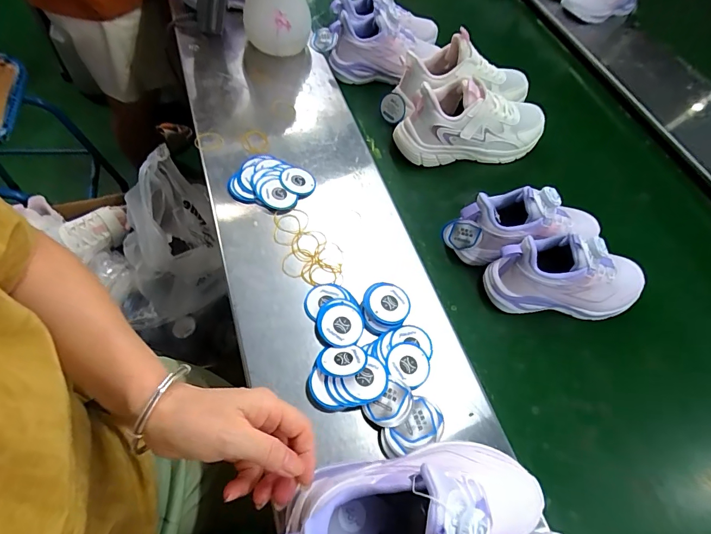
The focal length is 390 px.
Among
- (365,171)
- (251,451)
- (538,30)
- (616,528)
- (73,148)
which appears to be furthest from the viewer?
(73,148)

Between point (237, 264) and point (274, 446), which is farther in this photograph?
point (237, 264)

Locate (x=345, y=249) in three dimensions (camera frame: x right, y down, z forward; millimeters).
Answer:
(-13, -22, 500)

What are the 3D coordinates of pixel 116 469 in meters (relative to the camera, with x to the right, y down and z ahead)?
(-0.218, 0.185, 0.361)

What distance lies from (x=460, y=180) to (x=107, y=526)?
60.5 cm

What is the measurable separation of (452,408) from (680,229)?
1.750 ft

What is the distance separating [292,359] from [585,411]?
0.35 meters

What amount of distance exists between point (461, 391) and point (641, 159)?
57.9 cm

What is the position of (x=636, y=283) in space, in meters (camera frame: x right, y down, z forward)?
(0.360, 0.021, 0.507)

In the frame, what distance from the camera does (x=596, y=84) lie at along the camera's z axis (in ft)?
2.69

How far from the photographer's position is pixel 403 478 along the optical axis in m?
0.29

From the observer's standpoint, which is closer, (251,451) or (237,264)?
(251,451)

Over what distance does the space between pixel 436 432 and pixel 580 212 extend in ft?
1.25

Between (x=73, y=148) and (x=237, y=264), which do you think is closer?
(x=237, y=264)

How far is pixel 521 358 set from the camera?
49.6 cm

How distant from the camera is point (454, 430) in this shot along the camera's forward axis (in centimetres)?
40.1

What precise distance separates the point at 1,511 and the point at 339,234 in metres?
0.38

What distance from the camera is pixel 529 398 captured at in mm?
466

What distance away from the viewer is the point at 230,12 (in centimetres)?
70.2

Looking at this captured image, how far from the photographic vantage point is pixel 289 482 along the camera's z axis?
30.3cm

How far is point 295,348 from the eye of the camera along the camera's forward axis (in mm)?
424

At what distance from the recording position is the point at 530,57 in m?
0.96

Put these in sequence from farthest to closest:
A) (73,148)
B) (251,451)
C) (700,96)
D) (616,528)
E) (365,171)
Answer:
(73,148) → (700,96) → (365,171) → (616,528) → (251,451)
